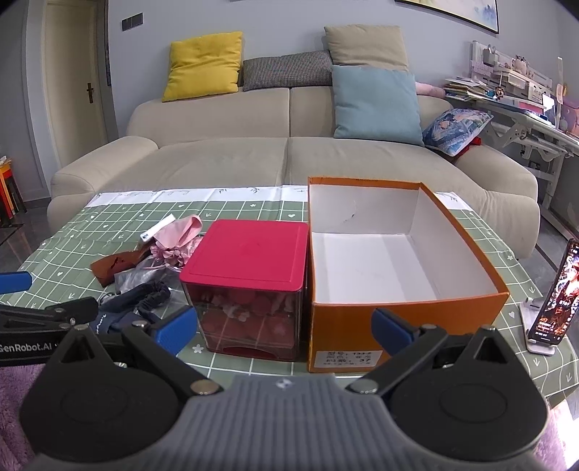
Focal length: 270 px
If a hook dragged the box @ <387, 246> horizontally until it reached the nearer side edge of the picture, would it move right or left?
Right.
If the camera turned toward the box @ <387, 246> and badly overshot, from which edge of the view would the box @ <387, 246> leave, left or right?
Left.
